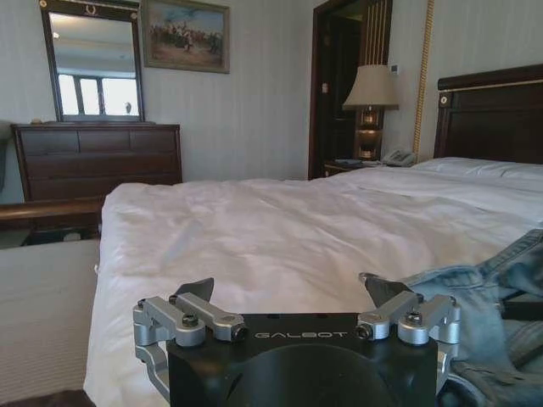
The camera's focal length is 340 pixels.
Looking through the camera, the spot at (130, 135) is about 2.64 meters away.
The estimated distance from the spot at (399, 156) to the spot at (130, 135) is 2.06 meters.
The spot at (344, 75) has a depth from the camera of 3.65 meters.
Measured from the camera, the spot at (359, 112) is 2.82 meters away.
